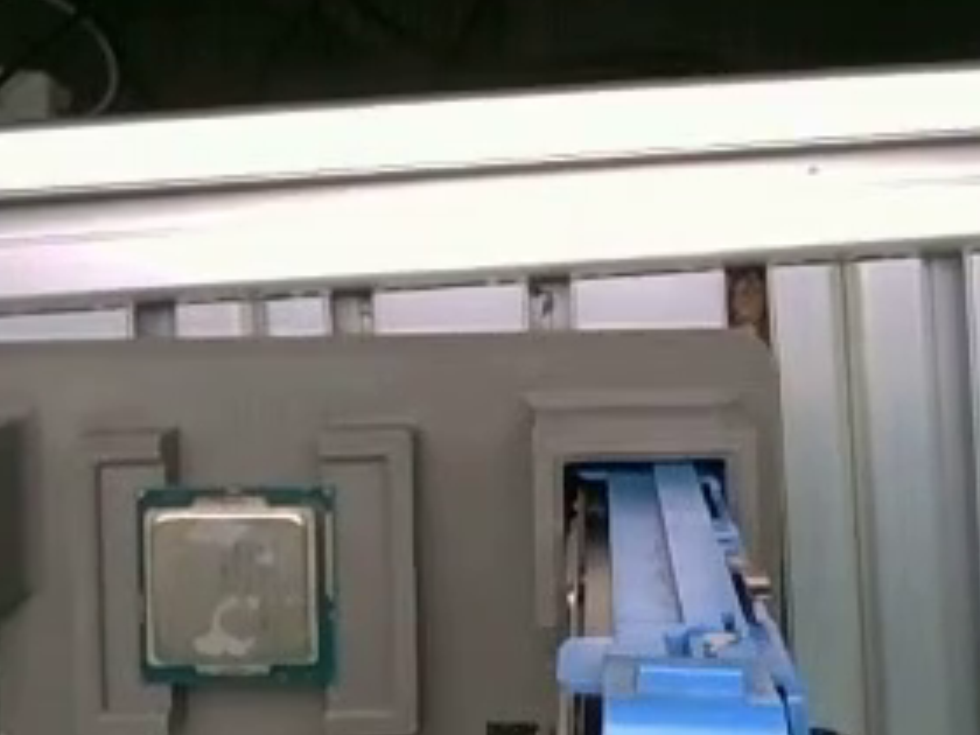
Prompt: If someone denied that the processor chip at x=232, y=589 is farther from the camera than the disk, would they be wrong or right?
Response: wrong

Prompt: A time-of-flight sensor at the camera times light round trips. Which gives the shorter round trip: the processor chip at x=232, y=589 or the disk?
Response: the disk

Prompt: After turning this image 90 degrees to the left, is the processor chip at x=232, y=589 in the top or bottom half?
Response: bottom

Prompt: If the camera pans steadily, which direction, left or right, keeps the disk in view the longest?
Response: right

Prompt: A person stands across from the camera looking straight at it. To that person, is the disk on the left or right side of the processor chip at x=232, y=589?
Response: left

